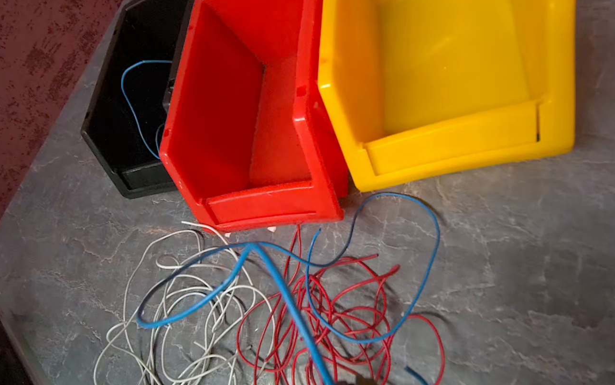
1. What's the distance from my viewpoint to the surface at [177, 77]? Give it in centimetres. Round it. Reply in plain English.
That's 26cm.
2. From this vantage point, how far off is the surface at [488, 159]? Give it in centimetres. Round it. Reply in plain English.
The depth is 16cm.
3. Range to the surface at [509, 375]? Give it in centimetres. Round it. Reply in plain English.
Looks like 15cm.
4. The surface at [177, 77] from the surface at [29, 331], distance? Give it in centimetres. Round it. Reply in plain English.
Somewhere around 36cm.
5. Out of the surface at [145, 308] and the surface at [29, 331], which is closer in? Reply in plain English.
The closer one is the surface at [145, 308].
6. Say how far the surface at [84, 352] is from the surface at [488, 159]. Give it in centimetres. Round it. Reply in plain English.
Roughly 41cm.
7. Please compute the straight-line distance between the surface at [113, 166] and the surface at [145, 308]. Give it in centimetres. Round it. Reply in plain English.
~13cm
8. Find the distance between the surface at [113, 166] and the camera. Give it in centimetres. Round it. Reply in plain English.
It's roughly 34cm from the lens.
